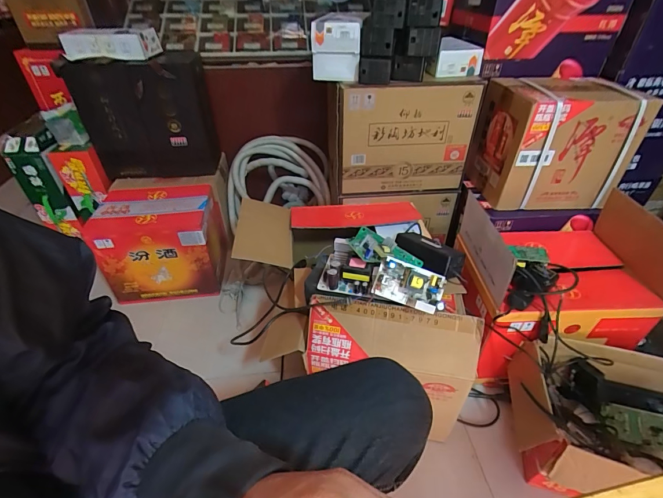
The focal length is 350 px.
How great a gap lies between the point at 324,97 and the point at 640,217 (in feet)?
2.734

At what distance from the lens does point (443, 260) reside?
0.738m

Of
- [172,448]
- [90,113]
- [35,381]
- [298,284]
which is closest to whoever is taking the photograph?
[172,448]

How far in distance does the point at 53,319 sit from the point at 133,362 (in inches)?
2.48

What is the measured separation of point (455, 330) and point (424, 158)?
573 mm

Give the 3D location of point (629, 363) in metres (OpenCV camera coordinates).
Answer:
(0.650, 0.250, 0.756)

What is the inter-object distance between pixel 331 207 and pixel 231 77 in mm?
546

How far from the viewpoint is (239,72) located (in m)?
1.130

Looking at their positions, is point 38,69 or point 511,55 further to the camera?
point 38,69

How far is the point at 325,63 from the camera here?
0.848 meters

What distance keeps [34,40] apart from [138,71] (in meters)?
0.386

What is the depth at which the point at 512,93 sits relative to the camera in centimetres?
87.2

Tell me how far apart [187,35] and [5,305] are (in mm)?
1128

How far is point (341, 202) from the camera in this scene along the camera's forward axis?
3.512 feet

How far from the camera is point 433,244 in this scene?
0.789m

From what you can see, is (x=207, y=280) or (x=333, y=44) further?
(x=207, y=280)

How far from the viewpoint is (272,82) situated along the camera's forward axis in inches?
44.70

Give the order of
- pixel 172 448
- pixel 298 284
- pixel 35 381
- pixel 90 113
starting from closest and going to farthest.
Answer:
1. pixel 172 448
2. pixel 35 381
3. pixel 298 284
4. pixel 90 113

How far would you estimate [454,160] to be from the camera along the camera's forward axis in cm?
102.2

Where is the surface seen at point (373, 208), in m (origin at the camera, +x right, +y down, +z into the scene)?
(0.132, -0.125, 1.093)

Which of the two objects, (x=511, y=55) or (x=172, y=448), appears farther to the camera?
(x=511, y=55)

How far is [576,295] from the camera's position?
78.3 centimetres

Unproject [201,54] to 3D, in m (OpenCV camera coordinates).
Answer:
(-0.409, -0.610, 1.103)
